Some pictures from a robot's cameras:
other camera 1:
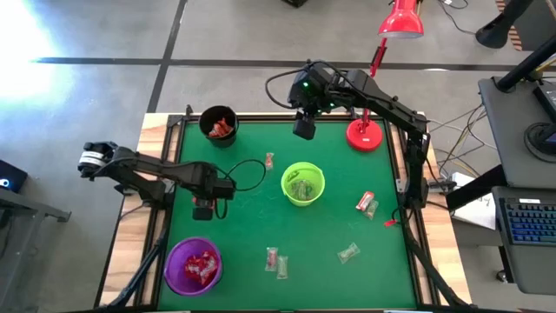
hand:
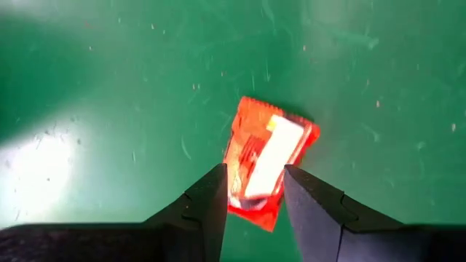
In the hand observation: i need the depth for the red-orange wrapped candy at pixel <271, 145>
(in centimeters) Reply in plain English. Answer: The camera is 14.4 centimeters from the red-orange wrapped candy at pixel <271, 145>.
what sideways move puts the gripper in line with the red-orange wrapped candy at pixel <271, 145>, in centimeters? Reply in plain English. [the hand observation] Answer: 1.2 centimeters right, roughly.
